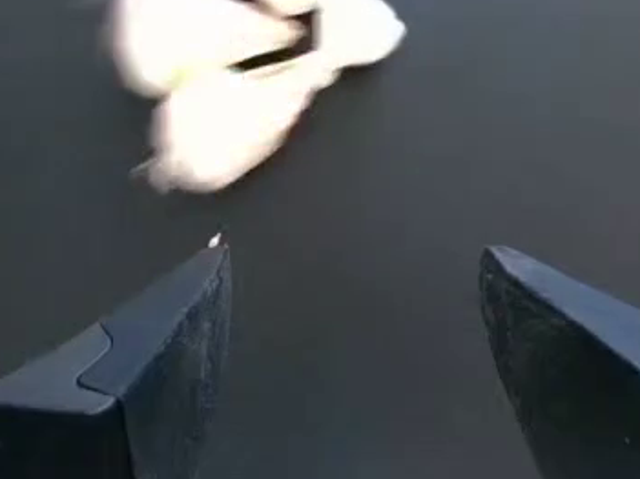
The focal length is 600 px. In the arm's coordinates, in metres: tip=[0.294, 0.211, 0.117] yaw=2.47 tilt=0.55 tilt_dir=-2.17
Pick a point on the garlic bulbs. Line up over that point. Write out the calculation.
Garlic bulbs: at (227, 79)
Going straight down, the gripper lands at: (358, 292)
Offset right in the image ~ -0.051 m
Offset up in the image ~ 0.080 m
Image right, in the arm's axes = (cos(yaw), sin(yaw)) = (cos(2.47), sin(2.47)) = (-0.783, 0.622)
Image up, in the arm's axes = (-sin(yaw), cos(yaw)) = (-0.622, -0.783)
Move = offset right * image right + offset up * image up = -0.051 * (-0.783, 0.622) + 0.080 * (-0.622, -0.783) = (-0.010, -0.094) m
New position = tip + move = (0.294, 0.211) + (-0.010, -0.094) = (0.284, 0.117) m
Length of the move = sqrt((-0.010)**2 + (-0.094)**2) = 0.095 m
Lined up before the move (within 0.02 m)? 0.095 >= 0.02, so no
